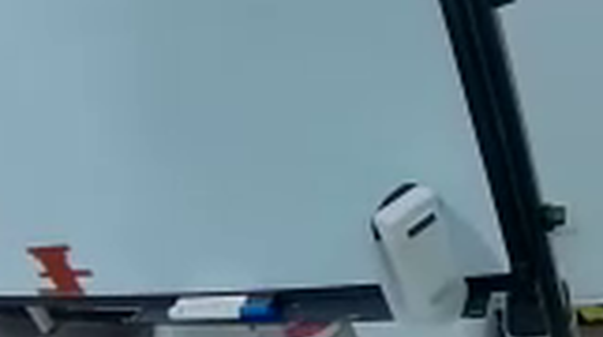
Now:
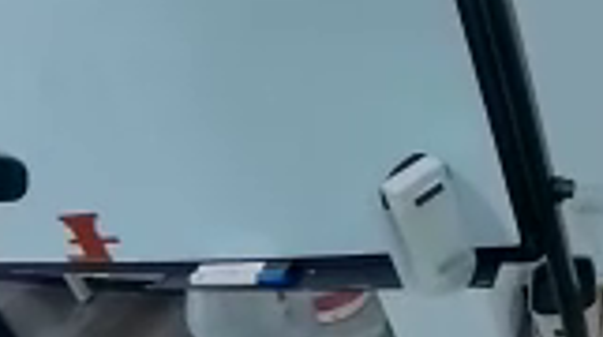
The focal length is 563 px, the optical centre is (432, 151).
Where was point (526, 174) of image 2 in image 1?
[517, 202]
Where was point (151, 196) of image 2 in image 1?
[126, 228]
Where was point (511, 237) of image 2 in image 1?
[501, 266]
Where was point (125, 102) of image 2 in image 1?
[100, 132]
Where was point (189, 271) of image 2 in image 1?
[167, 304]
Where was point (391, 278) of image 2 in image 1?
[378, 308]
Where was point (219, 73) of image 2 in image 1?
[199, 102]
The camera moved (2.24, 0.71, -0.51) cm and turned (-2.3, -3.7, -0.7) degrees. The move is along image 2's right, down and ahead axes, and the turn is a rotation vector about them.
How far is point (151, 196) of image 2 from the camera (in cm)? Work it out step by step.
Same point in image 1: (126, 228)
Lens distortion: too large to triangulate
Depth ≈ 66.0 cm
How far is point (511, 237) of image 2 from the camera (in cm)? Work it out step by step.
Same point in image 1: (501, 266)
Lens distortion: small
Without the rotation = (501, 266) rotated by (2.3, 3.7, 0.7) degrees = (536, 245)
Parallax in x = 536 − 511 = 25 px
Pixels from centre = 536 − 432 = 104 px
Depth = (focal length × move right − pixels from centre × move ahead) ÷ parallax = (563 × 2.24 − 104 × (-0.51)) ÷ 25 = (1261.12 − (-53.04)) ÷ 25 = 1314.16 ÷ 25 = 52.6 cm
